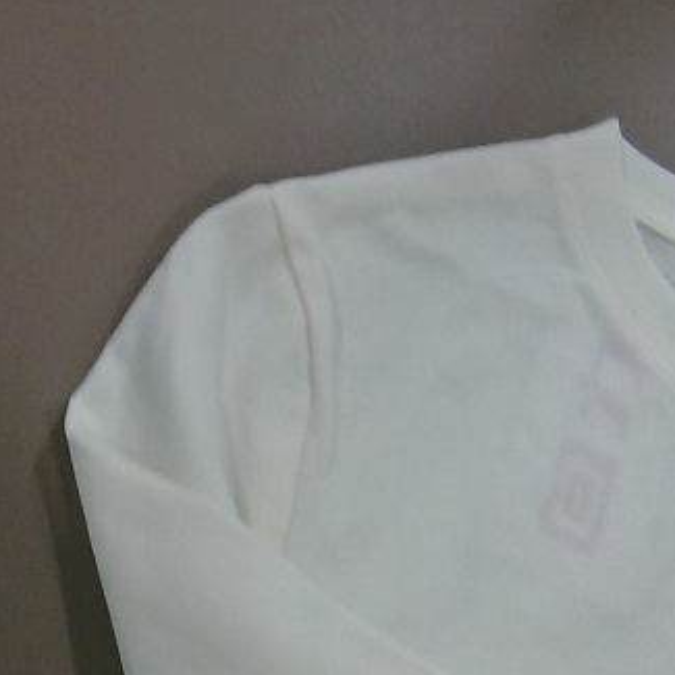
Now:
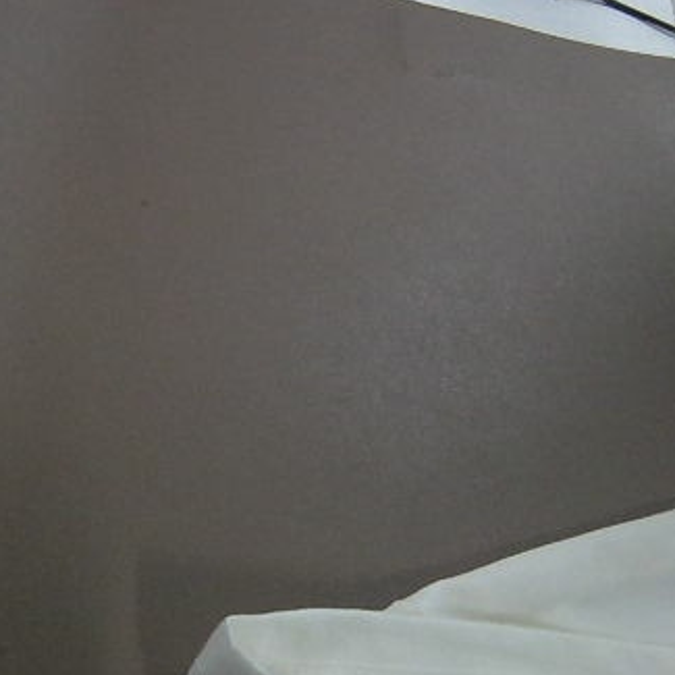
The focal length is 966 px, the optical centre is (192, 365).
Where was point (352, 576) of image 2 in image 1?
[215, 167]
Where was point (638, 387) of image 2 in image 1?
[494, 43]
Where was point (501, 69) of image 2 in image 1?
out of view
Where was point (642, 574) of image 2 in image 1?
[470, 190]
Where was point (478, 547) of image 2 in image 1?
[329, 155]
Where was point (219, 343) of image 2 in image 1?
out of view
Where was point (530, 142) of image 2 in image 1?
out of view
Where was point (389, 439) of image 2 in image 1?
[261, 62]
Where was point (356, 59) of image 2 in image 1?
out of view
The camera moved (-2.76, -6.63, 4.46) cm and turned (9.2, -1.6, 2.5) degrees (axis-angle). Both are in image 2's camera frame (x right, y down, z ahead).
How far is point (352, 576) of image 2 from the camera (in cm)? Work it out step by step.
In image 1: (215, 167)
Lens distortion: small
With the camera's turn undone = (215, 167) rotated by (-9.2, 1.6, -2.5) degrees = (236, 323)
Parallax in y = 323 - 576 = -253 px
Pixels from centre = 323 - 365 = -42 px
Depth = (focal length · move down - pixels from centre · move ahead) / parallax = (966 · (-6.63) - (-42) · 4.46) / (-253) = (-6404.58 - (-187.32)) / (-253) = -6217.26 / (-253) = 24.6 cm
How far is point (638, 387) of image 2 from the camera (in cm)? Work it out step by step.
In image 1: (494, 43)
Lens distortion: small
With the camera's turn undone = (494, 43) rotated by (-9.2, 1.6, -2.5) degrees = (500, 193)
Parallax in y = 193 - 387 = -194 px
Pixels from centre = 193 - 365 = -172 px
Depth = (focal length · move down - pixels from centre · move ahead) / parallax = (966 · (-6.63) - (-172) · 4.46) / (-194) = (-6404.58 - (-767.12)) / (-194) = -5637.46 / (-194) = 29.1 cm
